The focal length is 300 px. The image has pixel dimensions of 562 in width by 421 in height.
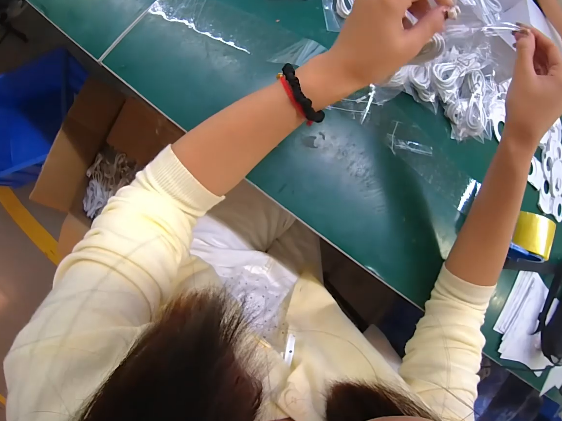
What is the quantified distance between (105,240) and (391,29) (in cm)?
27.7

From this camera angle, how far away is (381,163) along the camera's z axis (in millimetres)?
353

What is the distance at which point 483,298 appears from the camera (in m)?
0.298

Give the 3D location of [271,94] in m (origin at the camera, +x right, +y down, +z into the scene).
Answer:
(-0.008, -0.099, 0.244)

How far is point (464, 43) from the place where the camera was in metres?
0.326

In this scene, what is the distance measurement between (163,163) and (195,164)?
0.118 feet

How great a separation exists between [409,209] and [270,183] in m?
0.187

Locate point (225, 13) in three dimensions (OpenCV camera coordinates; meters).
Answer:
(-0.071, -0.243, 0.308)

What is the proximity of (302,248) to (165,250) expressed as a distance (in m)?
0.363

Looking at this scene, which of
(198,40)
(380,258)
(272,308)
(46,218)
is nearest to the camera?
(198,40)

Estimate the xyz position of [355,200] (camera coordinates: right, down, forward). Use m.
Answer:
(0.089, -0.012, 0.350)

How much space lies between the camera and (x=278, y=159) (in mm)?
330

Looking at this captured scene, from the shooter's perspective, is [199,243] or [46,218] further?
[46,218]

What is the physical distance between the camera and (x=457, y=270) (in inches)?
12.28

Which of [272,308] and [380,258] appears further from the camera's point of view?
[272,308]

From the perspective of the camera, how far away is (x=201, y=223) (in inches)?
18.78

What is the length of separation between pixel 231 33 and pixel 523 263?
1.981ft

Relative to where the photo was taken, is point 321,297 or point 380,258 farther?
point 321,297

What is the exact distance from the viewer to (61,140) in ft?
2.149

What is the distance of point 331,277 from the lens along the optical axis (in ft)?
4.242

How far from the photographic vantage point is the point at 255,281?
469 mm

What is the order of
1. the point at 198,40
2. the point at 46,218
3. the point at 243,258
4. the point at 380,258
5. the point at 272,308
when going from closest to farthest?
the point at 198,40, the point at 380,258, the point at 272,308, the point at 243,258, the point at 46,218

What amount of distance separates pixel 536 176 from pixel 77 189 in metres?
1.237
